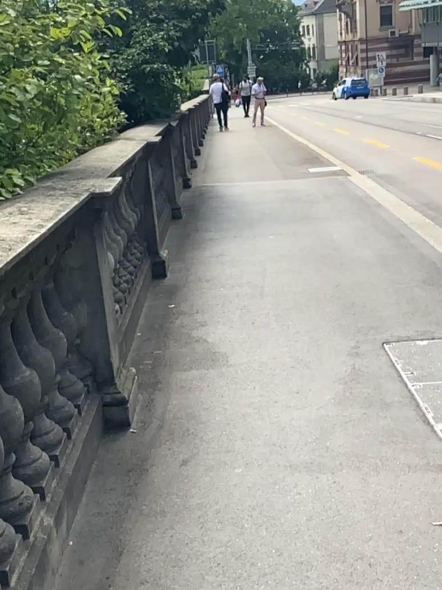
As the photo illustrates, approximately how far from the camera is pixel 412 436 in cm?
352

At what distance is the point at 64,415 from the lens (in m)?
3.41

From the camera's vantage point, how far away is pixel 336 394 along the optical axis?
4.00 metres

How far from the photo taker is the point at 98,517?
3094mm

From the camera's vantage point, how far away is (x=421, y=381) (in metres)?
4.04

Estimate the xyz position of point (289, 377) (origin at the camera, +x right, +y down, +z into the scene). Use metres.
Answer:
(0.32, 0.39, 4.23)

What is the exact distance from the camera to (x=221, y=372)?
14.3ft

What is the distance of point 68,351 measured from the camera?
142 inches

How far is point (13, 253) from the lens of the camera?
6.96 ft

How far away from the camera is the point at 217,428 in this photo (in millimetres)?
3739
